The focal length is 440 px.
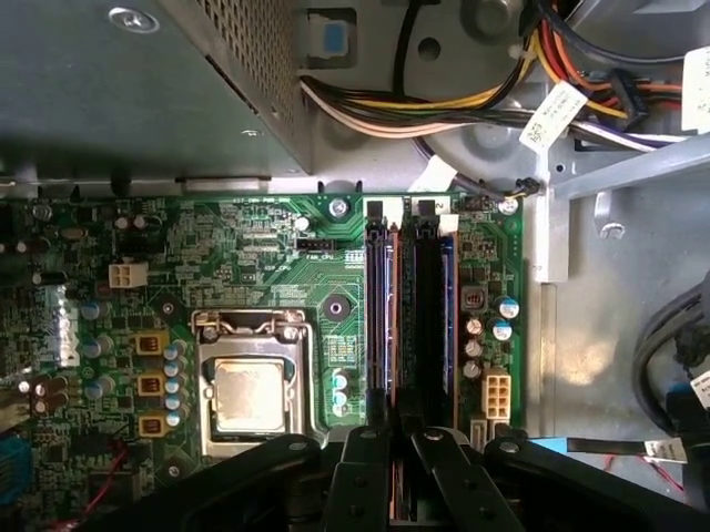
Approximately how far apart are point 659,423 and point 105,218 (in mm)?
264

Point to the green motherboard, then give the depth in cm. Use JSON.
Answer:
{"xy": [256, 254], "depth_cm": 19.1}

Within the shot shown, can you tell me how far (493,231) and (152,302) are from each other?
153 millimetres

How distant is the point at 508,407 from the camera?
0.180 m

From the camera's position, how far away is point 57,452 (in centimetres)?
20.0

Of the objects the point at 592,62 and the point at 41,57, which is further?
the point at 592,62

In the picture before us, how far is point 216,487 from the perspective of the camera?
8.5 centimetres

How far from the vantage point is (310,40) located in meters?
0.194

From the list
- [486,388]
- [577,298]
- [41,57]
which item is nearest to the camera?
[41,57]

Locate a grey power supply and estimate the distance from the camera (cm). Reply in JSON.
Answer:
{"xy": [133, 90], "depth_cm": 8.8}

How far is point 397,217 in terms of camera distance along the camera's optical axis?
0.560 feet

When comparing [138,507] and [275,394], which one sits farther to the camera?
[275,394]

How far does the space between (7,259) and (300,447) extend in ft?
0.570

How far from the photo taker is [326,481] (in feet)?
0.337

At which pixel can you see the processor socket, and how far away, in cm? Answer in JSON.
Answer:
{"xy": [250, 394], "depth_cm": 19.0}

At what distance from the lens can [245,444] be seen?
192 mm

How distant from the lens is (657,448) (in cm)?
17.3

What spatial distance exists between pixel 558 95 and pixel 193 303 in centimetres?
16.8

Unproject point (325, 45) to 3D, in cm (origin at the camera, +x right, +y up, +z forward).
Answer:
(-1.3, 10.0, 19.4)

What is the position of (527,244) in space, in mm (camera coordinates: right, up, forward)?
(76, 12, 194)
